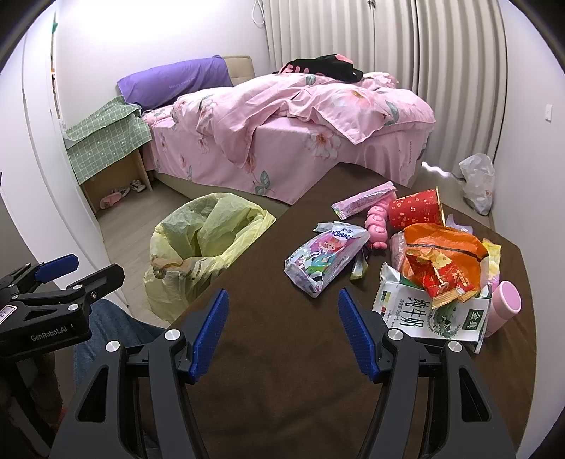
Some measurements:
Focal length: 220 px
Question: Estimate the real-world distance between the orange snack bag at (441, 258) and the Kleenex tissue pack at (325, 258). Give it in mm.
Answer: 139 millimeters.

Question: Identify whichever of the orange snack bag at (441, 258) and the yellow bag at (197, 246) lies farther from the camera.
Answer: The yellow bag.

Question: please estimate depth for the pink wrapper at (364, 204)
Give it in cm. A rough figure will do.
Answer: 34 centimeters.

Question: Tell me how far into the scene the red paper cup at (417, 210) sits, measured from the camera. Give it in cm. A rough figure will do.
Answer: 27 centimeters.

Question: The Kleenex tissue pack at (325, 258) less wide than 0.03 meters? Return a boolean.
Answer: False

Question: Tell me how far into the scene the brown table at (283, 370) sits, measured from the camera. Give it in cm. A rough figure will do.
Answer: 18 centimeters.

